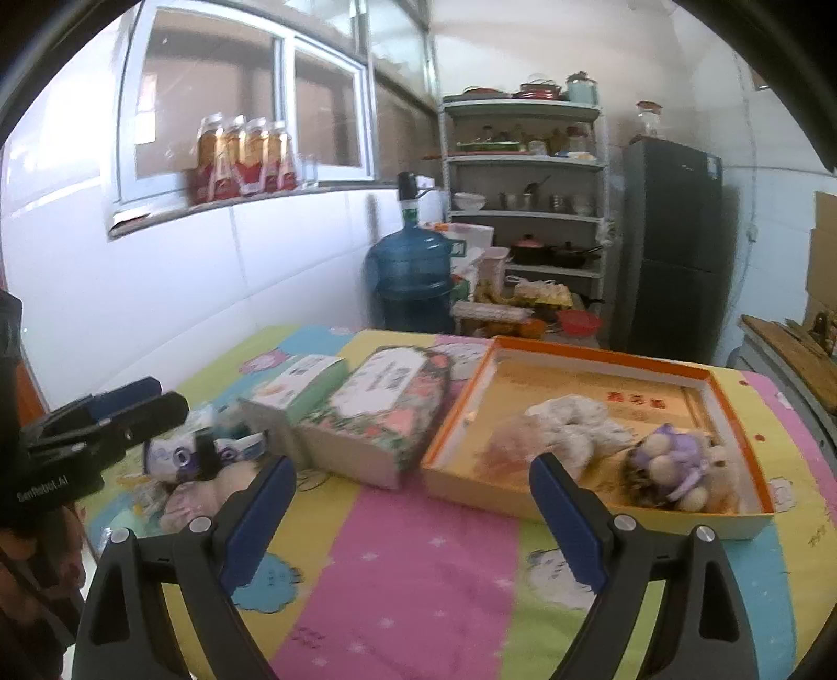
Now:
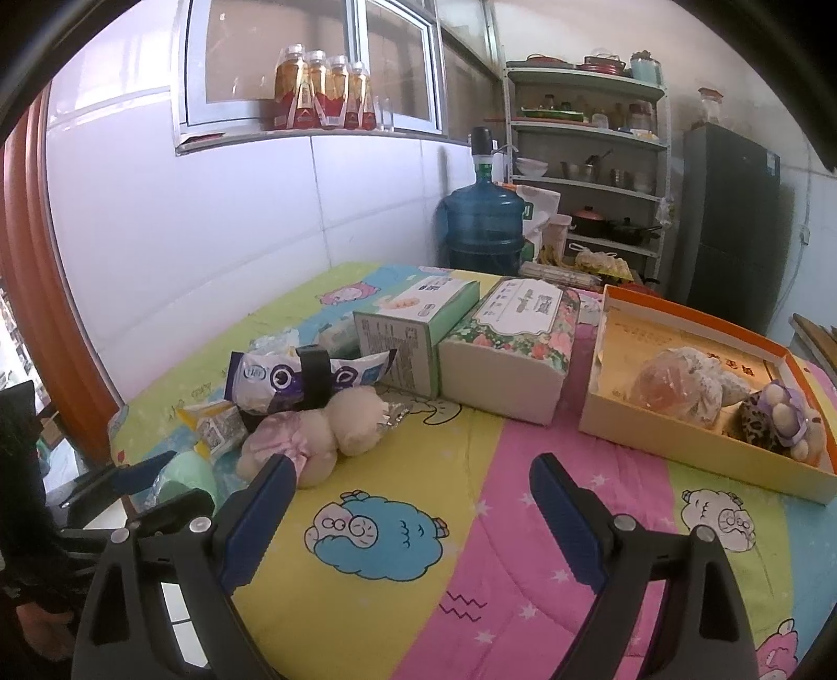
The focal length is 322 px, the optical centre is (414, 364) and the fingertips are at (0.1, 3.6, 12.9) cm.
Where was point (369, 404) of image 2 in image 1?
[245, 477]
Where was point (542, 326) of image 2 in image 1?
[385, 404]
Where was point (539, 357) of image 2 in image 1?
[370, 438]
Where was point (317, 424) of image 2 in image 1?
[208, 493]
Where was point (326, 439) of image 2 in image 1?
[214, 504]
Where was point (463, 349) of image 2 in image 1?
[311, 431]
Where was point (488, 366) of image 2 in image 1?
[333, 445]
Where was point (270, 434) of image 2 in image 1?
[178, 500]
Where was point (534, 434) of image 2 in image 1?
[385, 499]
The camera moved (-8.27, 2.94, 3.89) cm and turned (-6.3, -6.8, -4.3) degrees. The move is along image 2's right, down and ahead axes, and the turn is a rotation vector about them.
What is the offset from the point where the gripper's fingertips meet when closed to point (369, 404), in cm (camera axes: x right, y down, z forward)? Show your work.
Match in image 1: (245, 477)
Lens distortion: too large to triangulate
Depth by eye: about 19.4 cm
Right of the camera = (x - centre x) * depth / focal length = (369 - 414) * 19.4 / 322 = -2.7 cm
Down from the camera = (y - centre y) * depth / focal length = (404 - 364) * 19.4 / 322 = 2.4 cm
Offset = (right, down, depth) - fingertips = (-2.7, 2.4, 19.4) - (0.1, 3.6, 12.9) = (-2.8, -1.2, 6.5) cm
Between the fingers? no
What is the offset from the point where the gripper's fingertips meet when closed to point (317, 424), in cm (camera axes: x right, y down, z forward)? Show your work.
Match in image 1: (208, 493)
Lens distortion: too large to triangulate
Depth by eye: about 18.4 cm
Right of the camera: about -5.8 cm
Down from the camera: about 3.6 cm
Offset = (right, down, depth) - fingertips = (-5.8, 3.6, 18.4) - (0.1, 3.6, 12.9) = (-5.9, 0.0, 5.5) cm
Between the fingers? no
